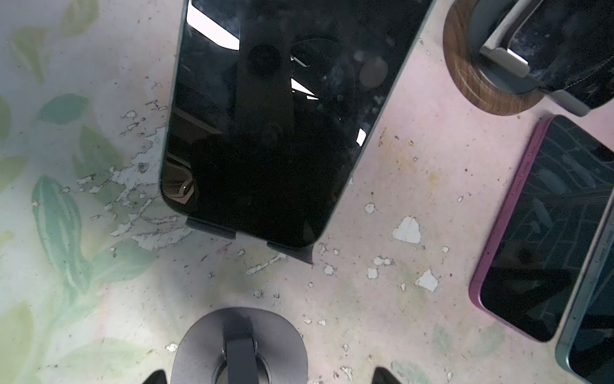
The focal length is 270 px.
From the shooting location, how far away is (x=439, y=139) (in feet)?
0.719

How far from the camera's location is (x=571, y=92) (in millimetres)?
191

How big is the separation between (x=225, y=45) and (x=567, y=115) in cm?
28.5

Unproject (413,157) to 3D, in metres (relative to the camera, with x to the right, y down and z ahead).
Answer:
(0.073, -0.021, 0.211)

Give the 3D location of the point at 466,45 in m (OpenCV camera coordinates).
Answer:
(0.109, -0.094, 0.223)

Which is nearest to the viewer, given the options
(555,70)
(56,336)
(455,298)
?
(56,336)

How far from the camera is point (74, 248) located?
13.6 cm

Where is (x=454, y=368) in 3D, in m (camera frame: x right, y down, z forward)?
(0.103, 0.117, 0.200)

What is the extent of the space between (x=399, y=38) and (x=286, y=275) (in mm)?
128

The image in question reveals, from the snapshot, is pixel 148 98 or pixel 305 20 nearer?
pixel 305 20

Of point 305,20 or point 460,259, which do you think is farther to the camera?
point 460,259

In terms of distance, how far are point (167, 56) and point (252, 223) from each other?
0.123 meters

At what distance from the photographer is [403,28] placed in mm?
95

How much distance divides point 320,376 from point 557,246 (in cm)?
19.6

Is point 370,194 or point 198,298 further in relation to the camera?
point 370,194

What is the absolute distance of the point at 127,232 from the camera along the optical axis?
5.74 inches

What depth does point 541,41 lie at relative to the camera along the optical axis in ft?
0.598

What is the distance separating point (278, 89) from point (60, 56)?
149 mm

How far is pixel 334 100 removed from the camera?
10.0cm

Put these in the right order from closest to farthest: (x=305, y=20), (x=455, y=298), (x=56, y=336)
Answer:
(x=305, y=20) → (x=56, y=336) → (x=455, y=298)

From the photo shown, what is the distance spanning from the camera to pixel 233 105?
0.310 ft

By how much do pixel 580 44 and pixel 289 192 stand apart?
18.3 cm

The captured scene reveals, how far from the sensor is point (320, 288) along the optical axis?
17.7cm
